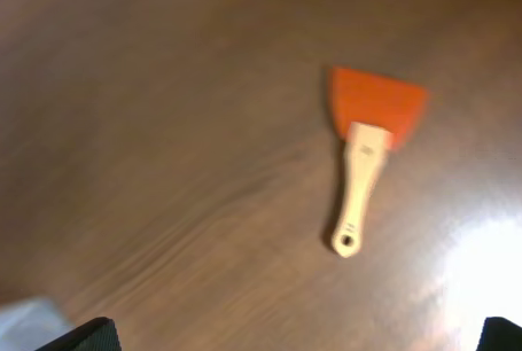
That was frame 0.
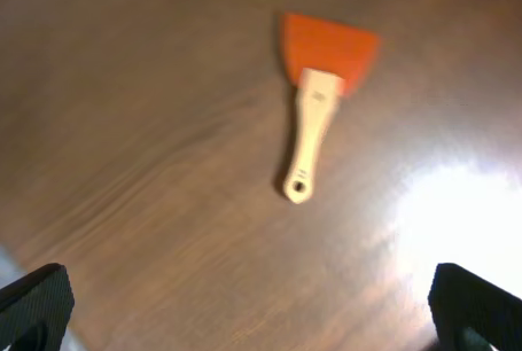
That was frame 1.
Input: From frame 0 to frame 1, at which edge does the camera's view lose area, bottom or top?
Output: top
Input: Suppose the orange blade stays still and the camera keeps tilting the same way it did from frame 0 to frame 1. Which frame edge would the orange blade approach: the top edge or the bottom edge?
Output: the top edge
